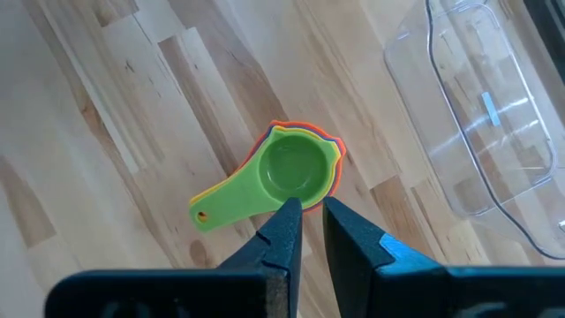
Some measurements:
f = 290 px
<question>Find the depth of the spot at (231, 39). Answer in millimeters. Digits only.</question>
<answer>312</answer>
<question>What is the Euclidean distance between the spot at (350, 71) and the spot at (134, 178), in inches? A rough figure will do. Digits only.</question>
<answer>10</answer>
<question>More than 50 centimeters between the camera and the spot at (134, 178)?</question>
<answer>Nope</answer>
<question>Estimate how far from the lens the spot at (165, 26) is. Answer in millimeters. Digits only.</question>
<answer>306</answer>
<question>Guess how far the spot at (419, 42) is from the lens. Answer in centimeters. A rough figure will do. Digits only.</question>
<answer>33</answer>
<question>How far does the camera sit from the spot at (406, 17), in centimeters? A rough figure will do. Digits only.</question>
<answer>33</answer>
